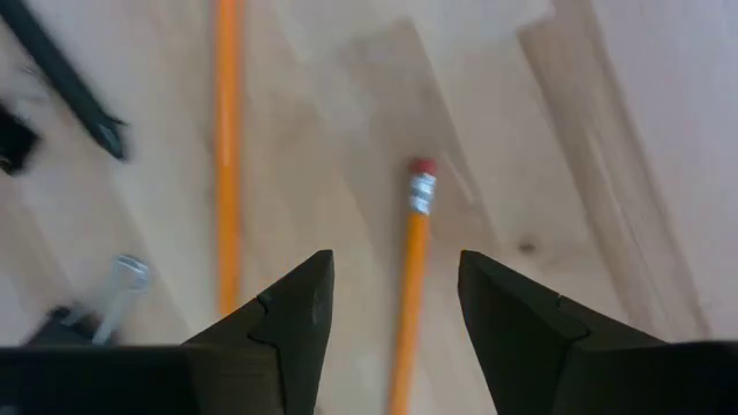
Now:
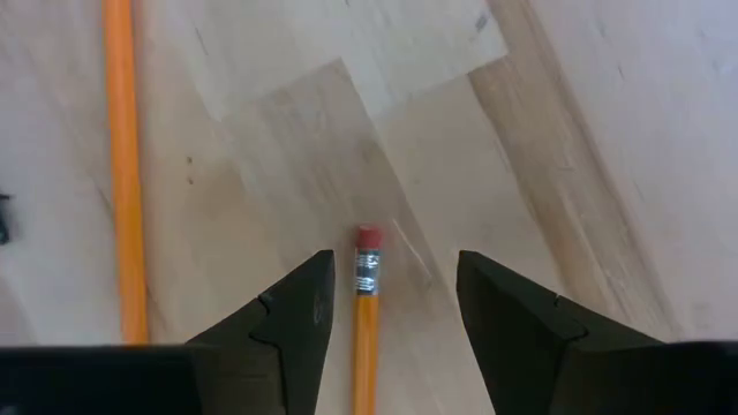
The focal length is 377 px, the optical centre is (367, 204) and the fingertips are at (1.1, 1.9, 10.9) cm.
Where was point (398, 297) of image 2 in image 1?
[445, 218]
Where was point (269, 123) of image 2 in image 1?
[346, 69]
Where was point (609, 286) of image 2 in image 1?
[625, 222]
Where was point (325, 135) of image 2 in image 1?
[393, 81]
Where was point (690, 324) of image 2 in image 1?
[694, 262]
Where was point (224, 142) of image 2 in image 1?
[307, 84]
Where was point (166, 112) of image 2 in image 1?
[260, 55]
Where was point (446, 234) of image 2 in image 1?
[489, 167]
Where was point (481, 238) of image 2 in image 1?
[517, 171]
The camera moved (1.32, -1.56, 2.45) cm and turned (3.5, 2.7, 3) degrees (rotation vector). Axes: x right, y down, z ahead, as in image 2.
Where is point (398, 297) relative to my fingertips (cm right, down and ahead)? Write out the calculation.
Same point in image 1: (445, 218)
Lens distortion: small
With the camera's turn undone = (445, 218) rotated by (-3.5, -2.7, -3) degrees = (428, 237)
Parallax in y = 237 − 297 = -60 px
Pixels from centre = 237 − 204 = 33 px
Depth = (focal length × move down − pixels from centre × move ahead) / parallax = (377 × (-1.56) − 33 × 2.45) / (-60) = (-588.12 − 80.85) / (-60) = -668.97 / (-60) = 11.1 cm
Right of the camera = (x − centre x) × depth / focal length = (398 − 367) × 11.1 / 377 = 0.9 cm
Down from the camera = (y − centre y) × depth / focal length = (297 − 204) × 11.1 / 377 = 2.7 cm
From the fingertips = (right, down, depth) − fingertips = (0.9, 2.7, 11.1) − (1.1, 1.9, 10.9) = (-0.2, 0.8, 0.2) cm
Is that point where the fingertips would close? yes
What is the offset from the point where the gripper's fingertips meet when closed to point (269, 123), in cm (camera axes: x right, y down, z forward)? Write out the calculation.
Same point in image 1: (346, 69)
Lens distortion: small
With the camera's turn undone = (346, 69) rotated by (-3.5, -2.7, -3) degrees = (322, 96)
Parallax in x = 322 − 269 = 53 px
Pixels from centre = 322 − 367 = -45 px
Depth = (focal length × move right − pixels from centre × move ahead) / parallax = (377 × 1.32 − (-45) × 2.45) / 53 = (497.64 − (-110.25)) / 53 = 607.89 / 53 = 11.5 cm
Right of the camera = (x − centre x) × depth / focal length = (269 − 367) × 11.5 / 377 = -3.0 cm
Down from the camera = (y − centre y) × depth / focal length = (123 − 204) × 11.5 / 377 = -2.5 cm
From the fingertips = (right, down, depth) − fingertips = (-3.0, -2.5, 11.5) − (1.1, 1.9, 10.9) = (-4.1, -4.4, 0.6) cm
Is that point where the fingertips would close? no
